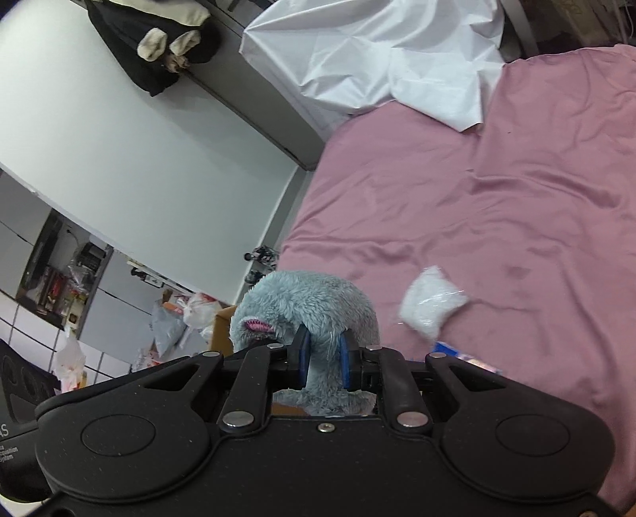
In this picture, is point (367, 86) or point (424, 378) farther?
point (367, 86)

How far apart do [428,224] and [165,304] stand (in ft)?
5.840

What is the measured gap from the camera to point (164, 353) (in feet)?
6.341

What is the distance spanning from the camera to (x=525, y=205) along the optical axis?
255mm

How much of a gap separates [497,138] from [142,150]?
1377 millimetres

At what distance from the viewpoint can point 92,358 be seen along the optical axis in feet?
6.670

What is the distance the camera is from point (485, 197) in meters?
0.299

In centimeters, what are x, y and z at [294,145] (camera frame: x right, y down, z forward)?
(-17.5, -65.1, 156.4)

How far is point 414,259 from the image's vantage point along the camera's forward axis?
1.092ft

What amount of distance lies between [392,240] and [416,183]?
0.094m

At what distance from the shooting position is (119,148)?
3.384 ft

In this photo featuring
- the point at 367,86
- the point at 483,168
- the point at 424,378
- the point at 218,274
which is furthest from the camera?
the point at 218,274

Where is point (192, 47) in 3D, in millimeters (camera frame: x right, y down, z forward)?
(-530, -851, 858)

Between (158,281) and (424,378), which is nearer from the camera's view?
(424,378)

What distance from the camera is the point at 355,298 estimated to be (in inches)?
5.75

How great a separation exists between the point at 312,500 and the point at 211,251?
1453 mm

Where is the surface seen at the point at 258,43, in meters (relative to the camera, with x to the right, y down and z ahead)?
(-0.166, -0.539, 0.576)

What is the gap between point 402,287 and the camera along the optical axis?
332 millimetres

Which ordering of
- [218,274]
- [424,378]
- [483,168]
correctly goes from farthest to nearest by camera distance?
[218,274] → [483,168] → [424,378]

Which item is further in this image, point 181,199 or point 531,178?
point 181,199

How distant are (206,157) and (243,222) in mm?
390

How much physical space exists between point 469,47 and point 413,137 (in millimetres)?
266

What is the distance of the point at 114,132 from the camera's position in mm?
996
